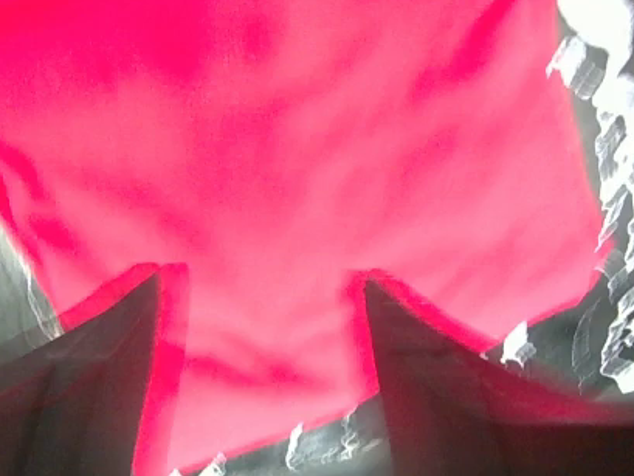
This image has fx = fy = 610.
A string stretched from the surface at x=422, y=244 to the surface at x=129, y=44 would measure 12.7 cm.
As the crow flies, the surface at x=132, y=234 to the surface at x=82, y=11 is 7.6 cm.
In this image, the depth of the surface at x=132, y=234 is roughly 20.6 cm.
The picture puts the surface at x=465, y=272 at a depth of 24.4 cm.
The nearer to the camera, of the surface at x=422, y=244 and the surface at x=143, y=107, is the surface at x=143, y=107.
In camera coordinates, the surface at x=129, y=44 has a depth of 19.0 cm.
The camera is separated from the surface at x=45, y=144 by 18.8 cm.
